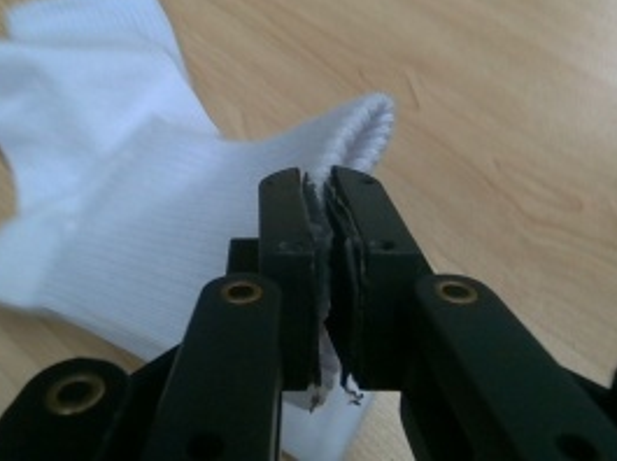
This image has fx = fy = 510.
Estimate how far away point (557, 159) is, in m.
0.203
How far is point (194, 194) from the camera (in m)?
0.184
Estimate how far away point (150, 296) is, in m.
0.167
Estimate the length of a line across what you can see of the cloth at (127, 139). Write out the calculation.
Actual size: about 12.6 cm
Edge pixels: (42, 310), (176, 42)
Apparent size = sqrt((176 - 42)^2 + (310 - 42)^2) = 300 px
